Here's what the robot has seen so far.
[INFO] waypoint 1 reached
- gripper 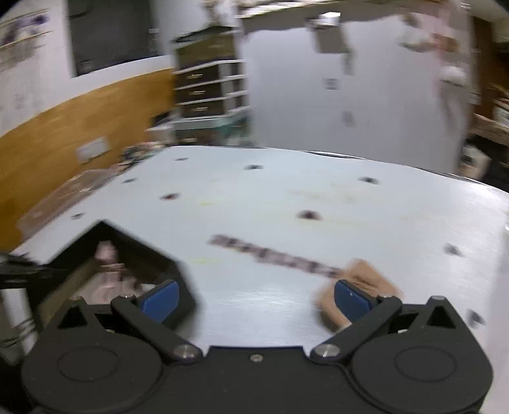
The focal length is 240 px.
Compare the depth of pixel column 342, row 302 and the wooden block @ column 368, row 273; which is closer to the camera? pixel column 342, row 302
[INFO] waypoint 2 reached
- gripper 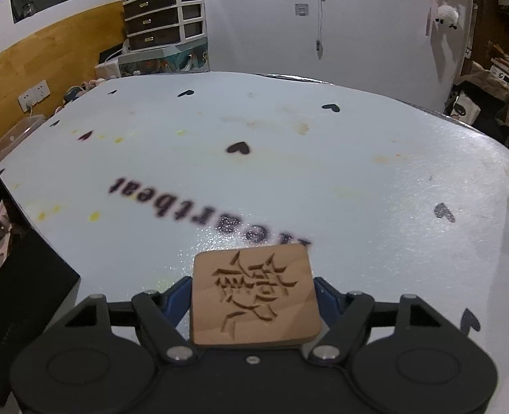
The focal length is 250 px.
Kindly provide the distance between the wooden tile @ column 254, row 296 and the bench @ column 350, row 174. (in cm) 17.2cm
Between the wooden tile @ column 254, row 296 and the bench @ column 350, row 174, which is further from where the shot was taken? the bench
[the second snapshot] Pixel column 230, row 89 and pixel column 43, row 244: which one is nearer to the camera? pixel column 43, row 244
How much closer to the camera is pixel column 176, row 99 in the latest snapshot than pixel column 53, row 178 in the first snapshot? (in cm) 47.3cm
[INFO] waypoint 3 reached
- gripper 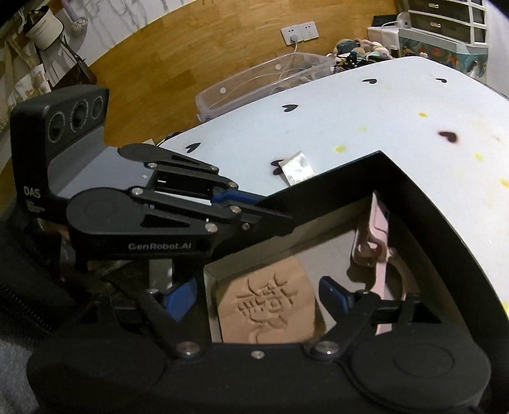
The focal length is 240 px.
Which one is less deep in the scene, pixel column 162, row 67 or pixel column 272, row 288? pixel column 272, row 288
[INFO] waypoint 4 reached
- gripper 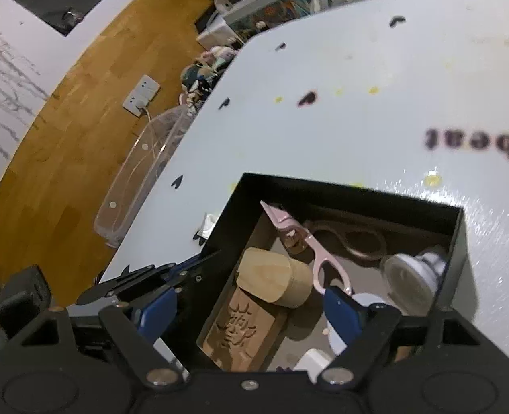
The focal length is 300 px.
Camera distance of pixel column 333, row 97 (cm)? 36.1cm
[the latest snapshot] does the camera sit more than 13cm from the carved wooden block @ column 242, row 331 yes
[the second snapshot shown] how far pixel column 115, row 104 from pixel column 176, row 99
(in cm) 15.5cm
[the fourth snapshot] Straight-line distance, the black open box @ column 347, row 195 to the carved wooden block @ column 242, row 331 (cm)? 14.8cm
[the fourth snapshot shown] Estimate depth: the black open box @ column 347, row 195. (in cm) 20.7cm
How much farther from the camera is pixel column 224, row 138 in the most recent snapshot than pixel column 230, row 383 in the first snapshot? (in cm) 44.8cm
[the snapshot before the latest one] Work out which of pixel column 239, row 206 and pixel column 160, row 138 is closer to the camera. pixel column 239, row 206
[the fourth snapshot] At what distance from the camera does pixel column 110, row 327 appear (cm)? 7.1cm
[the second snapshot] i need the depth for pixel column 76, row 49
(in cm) 84.3cm
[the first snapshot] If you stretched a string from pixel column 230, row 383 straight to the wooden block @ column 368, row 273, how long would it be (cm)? 22.7cm
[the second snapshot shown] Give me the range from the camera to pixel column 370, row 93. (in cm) 39.0cm
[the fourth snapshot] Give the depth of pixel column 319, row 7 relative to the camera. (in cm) 92.3cm
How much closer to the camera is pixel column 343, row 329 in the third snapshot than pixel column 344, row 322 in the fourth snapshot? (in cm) 4.2cm
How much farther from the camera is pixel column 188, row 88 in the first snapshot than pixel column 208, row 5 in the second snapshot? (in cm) 25.0cm
